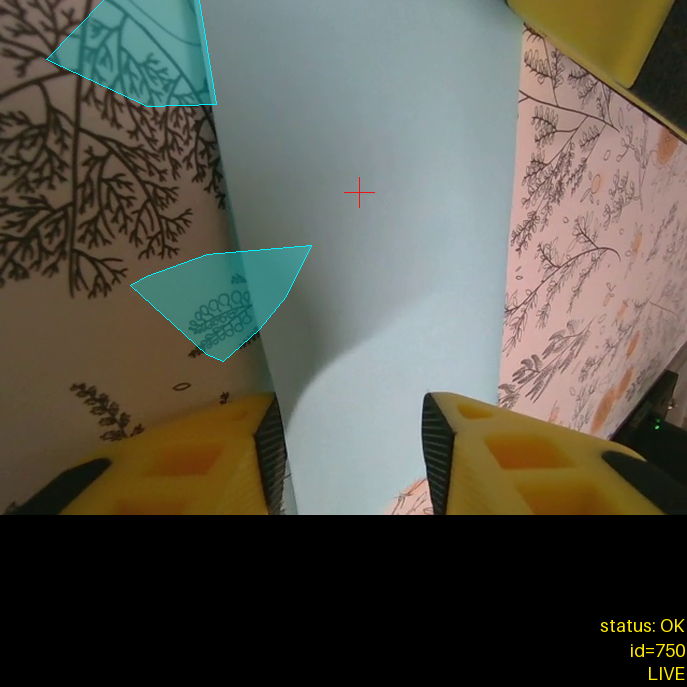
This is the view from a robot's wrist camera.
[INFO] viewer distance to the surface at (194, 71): 6.8 centimeters
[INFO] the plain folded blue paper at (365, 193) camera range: 9.9 centimeters
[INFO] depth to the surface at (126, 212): 6.7 centimeters
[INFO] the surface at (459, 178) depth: 12.2 centimeters
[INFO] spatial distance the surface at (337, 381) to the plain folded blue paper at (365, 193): 5.0 centimeters
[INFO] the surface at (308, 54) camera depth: 8.0 centimeters
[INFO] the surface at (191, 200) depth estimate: 7.4 centimeters
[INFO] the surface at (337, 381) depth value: 11.1 centimeters
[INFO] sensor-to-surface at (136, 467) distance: 6.2 centimeters
